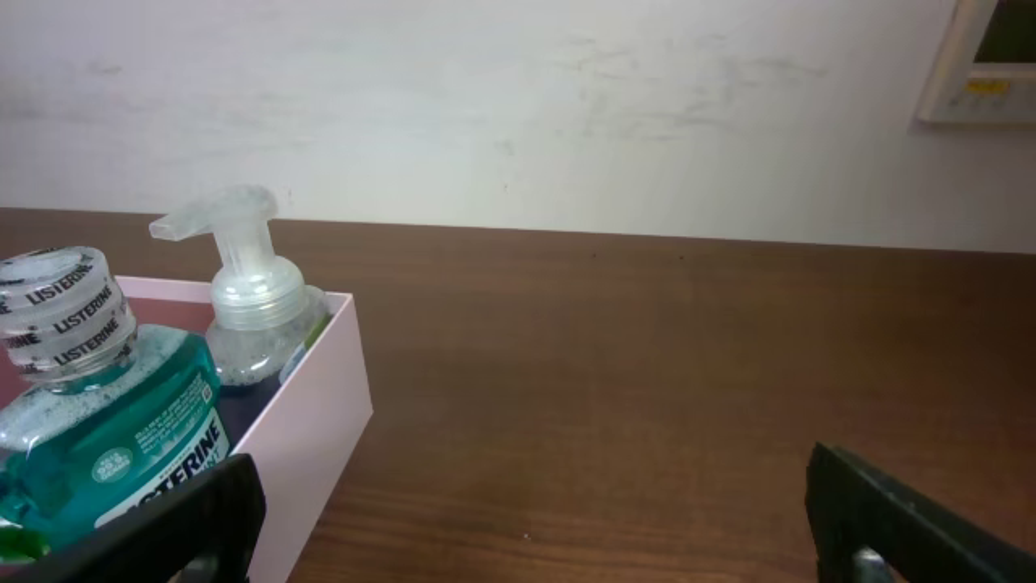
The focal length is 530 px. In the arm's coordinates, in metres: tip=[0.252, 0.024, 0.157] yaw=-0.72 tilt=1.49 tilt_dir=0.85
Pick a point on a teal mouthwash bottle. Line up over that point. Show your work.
Teal mouthwash bottle: pixel (114, 431)
Spot straight below the gripper: below the picture
Error right in the picture ≈ -0.129 m
Error up in the picture ≈ 0.057 m
Picture right, in the arm's axes = (cos(yaw), sin(yaw)) = (cos(-0.72), sin(-0.72)) = (0.752, -0.659)
Picture up, in the arm's axes = (-sin(yaw), cos(yaw)) = (0.659, 0.752)
Move = error right × picture right + error up × picture up = -0.129 × (0.752, -0.659) + 0.057 × (0.659, 0.752) = (-0.059, 0.128) m
Goal = tip + move = (0.252, 0.024) + (-0.059, 0.128) = (0.193, 0.152) m
Length of the move = √((-0.059)² + 0.128²) = 0.141 m
Lined up already (within 0.02 m)? 0.141 ≥ 0.02, so no
